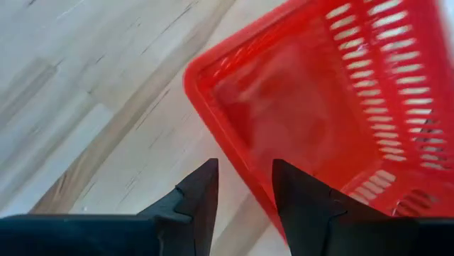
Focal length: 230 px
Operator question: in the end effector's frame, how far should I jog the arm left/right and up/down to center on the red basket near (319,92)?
0.051 m right, 0.026 m up
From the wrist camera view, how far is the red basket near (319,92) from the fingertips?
About 0.082 m
